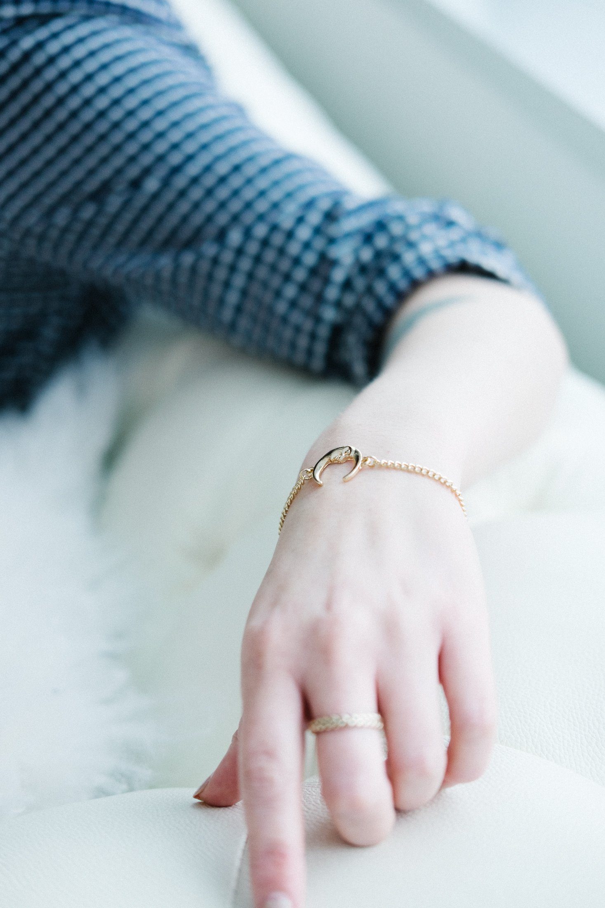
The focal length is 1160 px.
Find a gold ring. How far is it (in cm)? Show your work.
Position in the image: (346, 722)
Edges: (307, 725), (382, 719)
Span in the image = √((382 − 307)² + (725 − 719)²) = 75 px
True span ≈ 2.0 cm
Depth = focal length × true span / span in the image = 1160 × 2.0 / 75 = 30.9 cm
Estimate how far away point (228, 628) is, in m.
0.418
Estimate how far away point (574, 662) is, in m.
0.356
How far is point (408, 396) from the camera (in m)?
0.407
